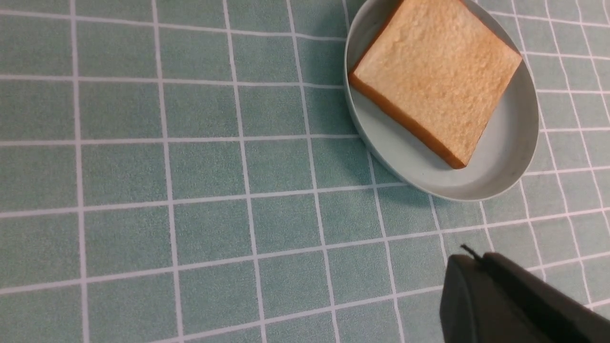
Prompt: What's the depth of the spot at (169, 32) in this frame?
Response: 0.284 m

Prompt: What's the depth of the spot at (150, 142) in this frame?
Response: 0.263 m

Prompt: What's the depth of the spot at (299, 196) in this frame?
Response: 0.292 m

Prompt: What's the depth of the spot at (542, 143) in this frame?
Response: 0.386 m

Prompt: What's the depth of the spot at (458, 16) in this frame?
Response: 0.333 m

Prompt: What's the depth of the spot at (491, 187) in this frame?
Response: 0.337 m

